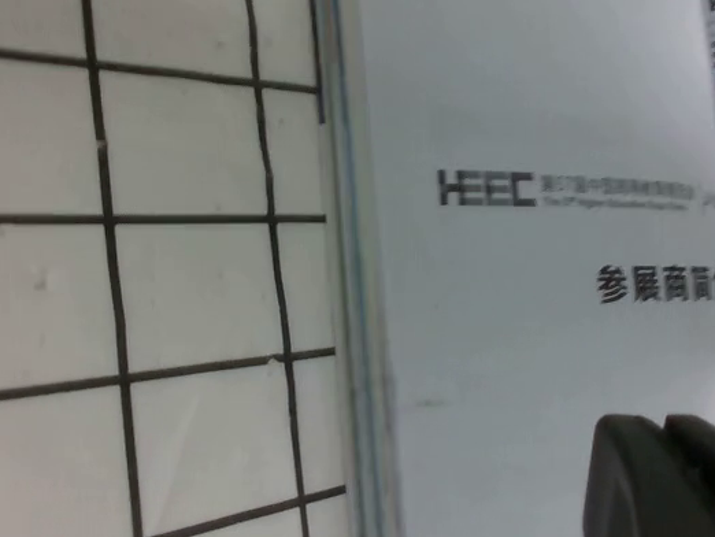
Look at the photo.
Let me know the depth of point x=681, y=445. Give it in inches. Number only.
=> 4.0
what is distance between the book located at x=517, y=344 and the desk located at x=11, y=303
Give it in inches. Number only.
=> 7.5
Distance of the desk located at x=11, y=303 from the lens (inches)? Number only.
=> 8.3
Can you tell me whether point x=437, y=63 or point x=341, y=363 is closer to the camera?
=> point x=341, y=363
Work out how far point x=482, y=326 is from the camera's viewpoint. Give it in inches. Number only.
=> 12.4
How far does the book located at x=517, y=344 lie from the point of view of this shot (inches)? Number only.
=> 12.8
